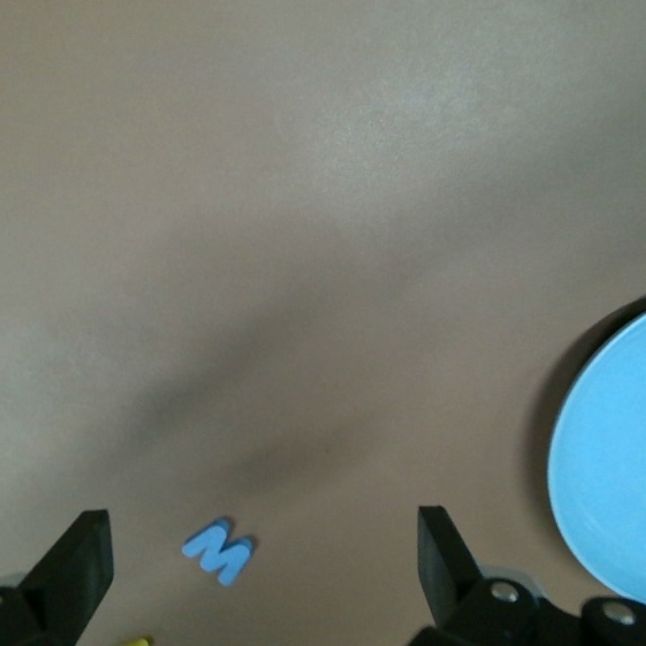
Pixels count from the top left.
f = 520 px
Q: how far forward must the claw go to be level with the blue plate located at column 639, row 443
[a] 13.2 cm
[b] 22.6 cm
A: a
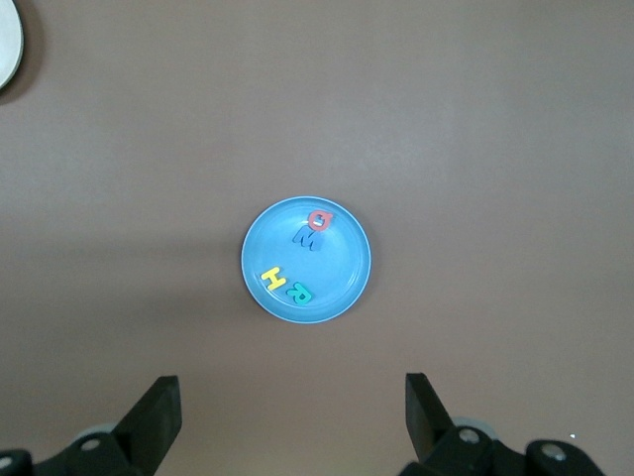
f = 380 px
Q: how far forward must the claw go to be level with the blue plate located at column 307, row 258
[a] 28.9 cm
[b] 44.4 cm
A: b
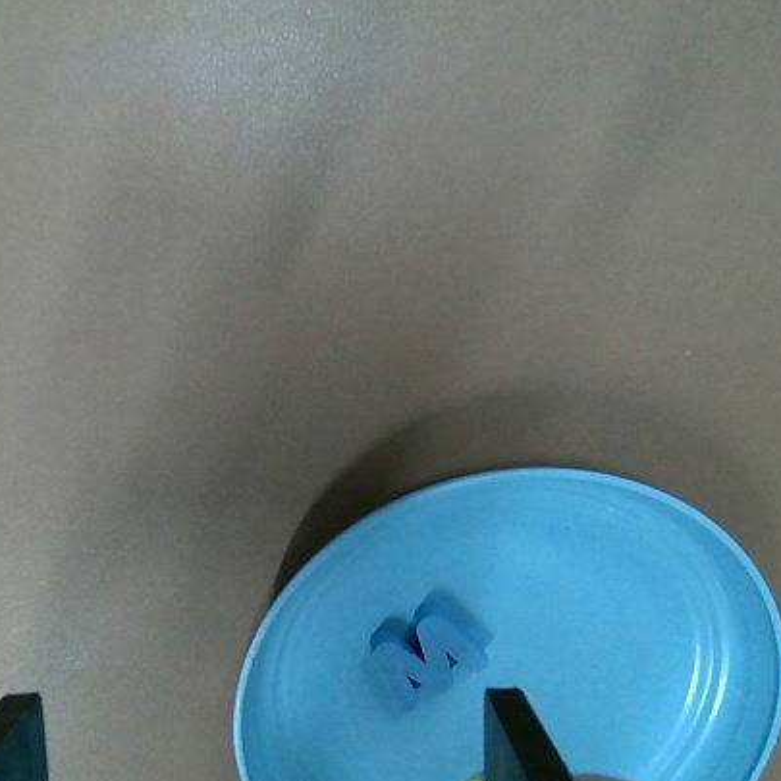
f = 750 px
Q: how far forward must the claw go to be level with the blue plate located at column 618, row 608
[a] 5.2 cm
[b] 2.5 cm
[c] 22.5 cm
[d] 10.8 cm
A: d
